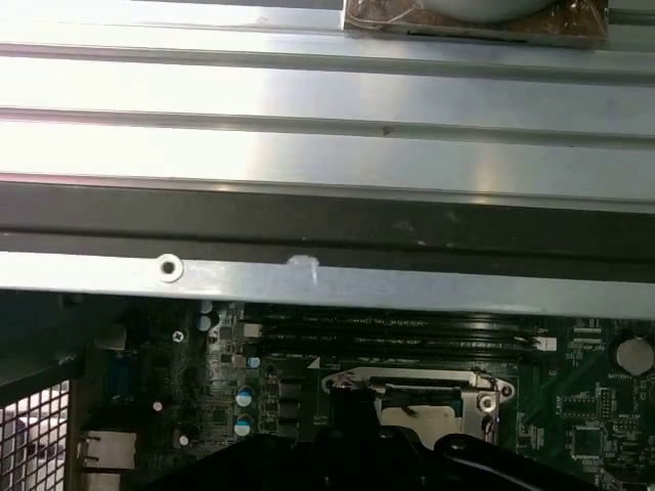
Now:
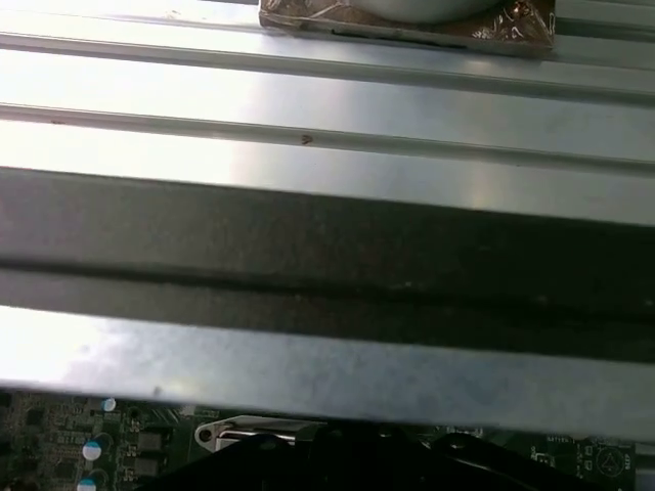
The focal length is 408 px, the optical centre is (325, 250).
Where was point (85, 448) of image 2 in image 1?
[238, 397]
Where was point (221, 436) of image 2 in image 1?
[342, 384]
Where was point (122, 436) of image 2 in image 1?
[261, 387]
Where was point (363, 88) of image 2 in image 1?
[437, 83]
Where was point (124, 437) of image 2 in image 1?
[263, 388]
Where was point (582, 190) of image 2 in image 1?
[631, 166]
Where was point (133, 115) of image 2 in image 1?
[236, 115]
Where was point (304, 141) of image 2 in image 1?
[384, 133]
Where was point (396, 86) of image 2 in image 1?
[465, 80]
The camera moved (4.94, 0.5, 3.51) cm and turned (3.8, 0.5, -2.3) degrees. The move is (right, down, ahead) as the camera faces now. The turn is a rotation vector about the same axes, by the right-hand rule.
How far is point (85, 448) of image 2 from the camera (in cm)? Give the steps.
Same point in image 1: (238, 397)
Lens distortion: small
Without the rotation = (238, 397) rotated by (-3.8, -0.5, 2.3) degrees = (225, 425)
Shift in x = 225 - 85 = 140 px
Pixels from centre = 225 - 325 = -100 px
Depth = (focal length × move right - pixels from centre × move ahead) / shift = (408 × 4.94 - (-100) × 3.51) / 140 = (2015.52 - (-351)) / 140 = 2366.52 / 140 = 16.9 cm
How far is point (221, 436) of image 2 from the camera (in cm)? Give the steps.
Same point in image 1: (342, 384)
Lens distortion: small
Without the rotation = (342, 384) rotated by (-3.8, -0.5, 2.3) degrees = (333, 415)
Shift in x = 333 - 221 = 112 px
Pixels from centre = 333 - 325 = 8 px
Depth = (focal length × move right - pixels from centre × move ahead) / shift = (408 × 4.94 - 8 × 3.51) / 112 = (2015.52 - 28.08) / 112 = 1987.44 / 112 = 17.7 cm
